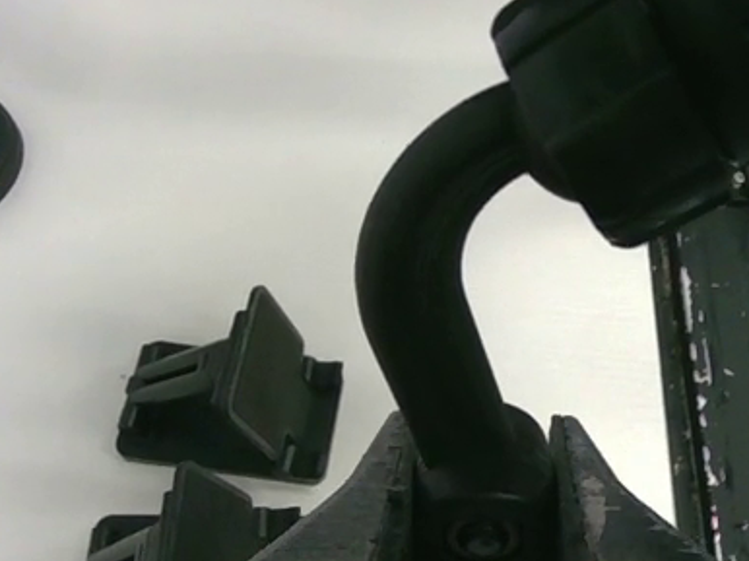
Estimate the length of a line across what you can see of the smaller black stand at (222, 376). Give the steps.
Physical size ≈ 10.8 cm
Opposite edges: (138, 365), (340, 393)
Size in the image = sqrt((340 - 138)^2 + (393 - 365)^2) = 204 px
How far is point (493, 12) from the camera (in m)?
0.639
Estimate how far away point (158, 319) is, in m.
0.493
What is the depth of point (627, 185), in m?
0.087
